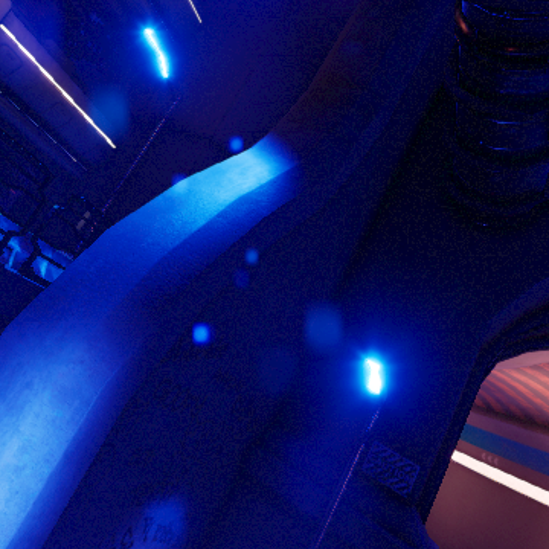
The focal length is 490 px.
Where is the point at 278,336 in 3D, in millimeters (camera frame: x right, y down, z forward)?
(25, 1095, 9215)

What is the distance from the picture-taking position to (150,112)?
42.5 feet

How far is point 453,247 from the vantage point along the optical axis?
11.1 metres

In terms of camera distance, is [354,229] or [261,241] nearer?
[261,241]

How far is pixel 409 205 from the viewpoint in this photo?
38.5ft

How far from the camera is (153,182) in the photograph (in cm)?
1198

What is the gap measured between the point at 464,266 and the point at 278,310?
4564 millimetres

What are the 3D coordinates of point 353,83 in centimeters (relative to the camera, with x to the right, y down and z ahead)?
(137, -343, 857)

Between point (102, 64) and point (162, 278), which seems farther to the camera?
point (102, 64)

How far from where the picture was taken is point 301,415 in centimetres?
1068

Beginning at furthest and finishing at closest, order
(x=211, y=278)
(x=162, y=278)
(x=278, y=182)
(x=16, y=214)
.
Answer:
(x=16, y=214) > (x=278, y=182) > (x=211, y=278) > (x=162, y=278)

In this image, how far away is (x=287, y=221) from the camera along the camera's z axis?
273 inches

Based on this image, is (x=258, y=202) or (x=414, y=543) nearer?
(x=258, y=202)

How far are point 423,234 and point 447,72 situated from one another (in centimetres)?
420

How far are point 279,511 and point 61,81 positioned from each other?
10.3 m

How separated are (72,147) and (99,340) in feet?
29.3

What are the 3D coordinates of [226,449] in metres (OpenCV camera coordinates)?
(-0.91, 3.08, 9.05)

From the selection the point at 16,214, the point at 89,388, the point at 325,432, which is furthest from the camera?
the point at 16,214

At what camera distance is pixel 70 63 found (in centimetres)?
1153

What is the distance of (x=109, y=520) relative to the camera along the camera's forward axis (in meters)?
6.44

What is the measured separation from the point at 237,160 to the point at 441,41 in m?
7.04

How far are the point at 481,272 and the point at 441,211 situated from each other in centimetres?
163

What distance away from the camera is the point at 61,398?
457cm
